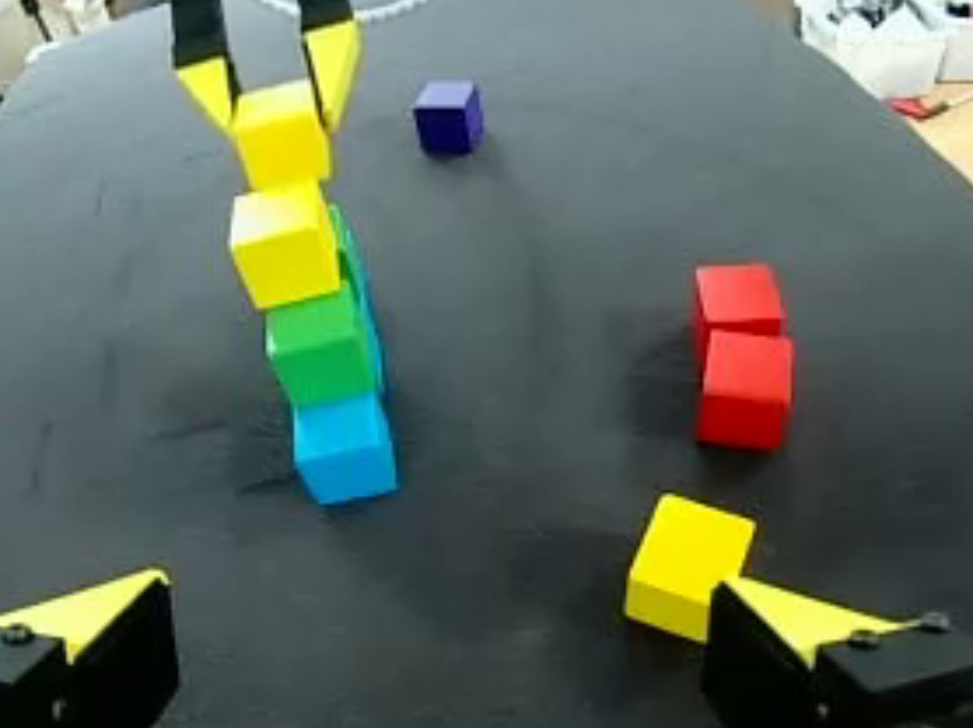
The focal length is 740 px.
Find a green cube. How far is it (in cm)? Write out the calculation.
Position in the image: (313, 337)
Opposite edges: (302, 302), (340, 396)
Size in the image = sqrt((340 - 302)^2 + (396 - 302)^2) = 101 px
Actual size: about 3.5 cm
Depth = focal length * actual size / size in the image = 740 * 3.5 / 101 = 25.6 cm
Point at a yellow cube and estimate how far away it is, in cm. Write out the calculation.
Position in the image: (281, 229)
Opposite edges: (270, 191), (297, 300)
Size in the image = sqrt((297 - 270)^2 + (300 - 191)^2) = 112 px
Actual size: about 3.9 cm
Depth = focal length * actual size / size in the image = 740 * 3.9 / 112 = 25.8 cm
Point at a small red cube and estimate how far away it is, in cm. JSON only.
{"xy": [747, 369], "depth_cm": 23.9}
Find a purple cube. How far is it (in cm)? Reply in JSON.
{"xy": [453, 124], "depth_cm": 40.2}
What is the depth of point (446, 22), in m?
0.555
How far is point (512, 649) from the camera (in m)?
0.214
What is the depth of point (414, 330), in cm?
32.1
